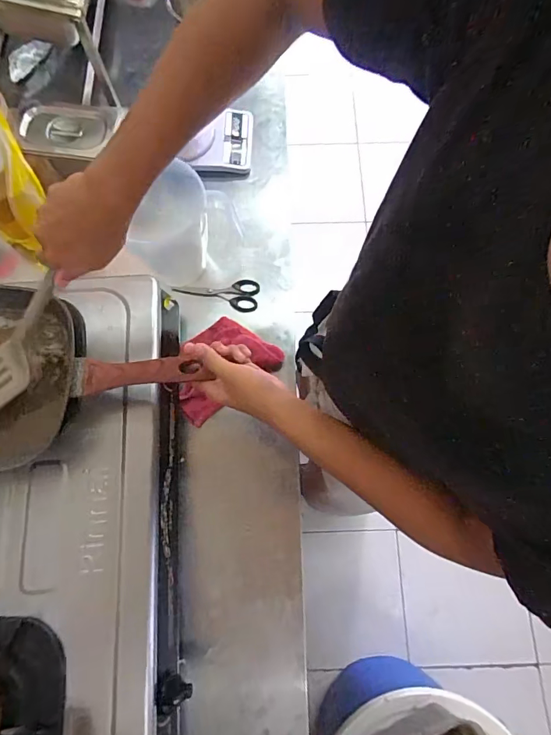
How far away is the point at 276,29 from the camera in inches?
14.05

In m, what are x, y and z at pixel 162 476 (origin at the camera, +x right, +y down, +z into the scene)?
(-0.160, 0.155, 0.607)

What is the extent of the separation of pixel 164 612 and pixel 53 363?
362mm

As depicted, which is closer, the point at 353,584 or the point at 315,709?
the point at 315,709

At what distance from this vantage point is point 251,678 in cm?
61.0

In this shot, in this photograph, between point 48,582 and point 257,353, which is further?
point 257,353

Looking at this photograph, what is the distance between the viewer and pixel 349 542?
1558 mm

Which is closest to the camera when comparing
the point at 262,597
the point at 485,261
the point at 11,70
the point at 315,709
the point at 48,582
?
the point at 485,261

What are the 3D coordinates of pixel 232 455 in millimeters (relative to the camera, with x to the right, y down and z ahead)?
(-67, 139, 672)

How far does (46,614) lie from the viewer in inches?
20.50

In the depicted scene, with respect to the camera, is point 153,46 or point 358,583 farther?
point 358,583

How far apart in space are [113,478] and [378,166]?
705mm

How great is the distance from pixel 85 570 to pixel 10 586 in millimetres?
90

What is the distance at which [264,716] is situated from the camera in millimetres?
600

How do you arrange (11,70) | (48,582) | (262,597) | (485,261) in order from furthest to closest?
(11,70) → (262,597) → (48,582) → (485,261)

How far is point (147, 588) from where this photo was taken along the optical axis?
55.6 cm

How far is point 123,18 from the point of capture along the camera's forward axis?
959 millimetres

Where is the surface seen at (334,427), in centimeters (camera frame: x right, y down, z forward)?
(6.7, 6.9, 48.8)

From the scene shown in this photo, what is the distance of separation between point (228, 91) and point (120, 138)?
0.346 feet

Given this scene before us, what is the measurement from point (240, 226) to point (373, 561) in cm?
126.4

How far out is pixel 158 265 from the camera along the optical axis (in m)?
0.71

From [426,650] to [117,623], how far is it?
1.24m

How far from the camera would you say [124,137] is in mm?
379
